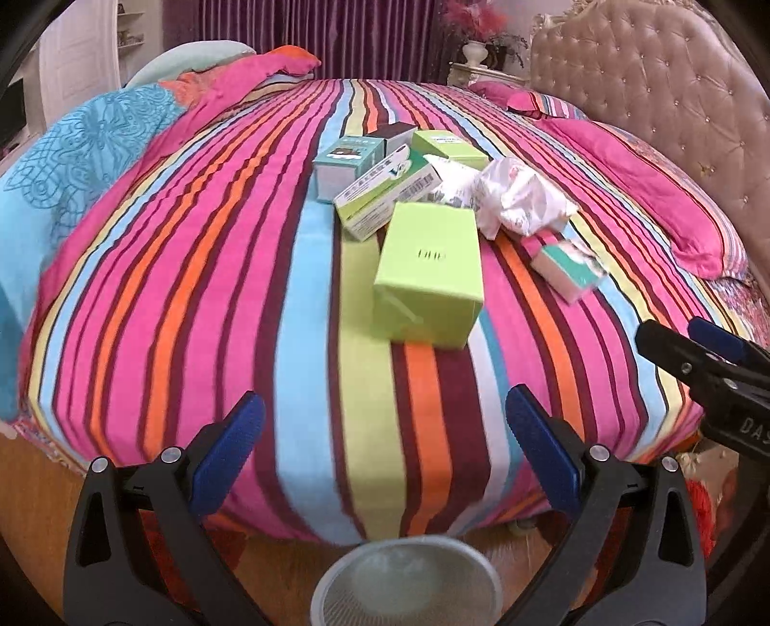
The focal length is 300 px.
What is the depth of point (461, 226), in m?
0.175
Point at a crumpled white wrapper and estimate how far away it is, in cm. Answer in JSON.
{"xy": [520, 195], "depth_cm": 18.8}
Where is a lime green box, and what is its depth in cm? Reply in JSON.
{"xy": [429, 275], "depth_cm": 14.7}
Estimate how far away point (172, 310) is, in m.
0.182
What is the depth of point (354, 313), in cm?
19.1
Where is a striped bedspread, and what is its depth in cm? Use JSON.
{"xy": [193, 289], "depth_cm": 19.6}
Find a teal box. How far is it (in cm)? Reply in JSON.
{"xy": [349, 164], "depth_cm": 23.8}
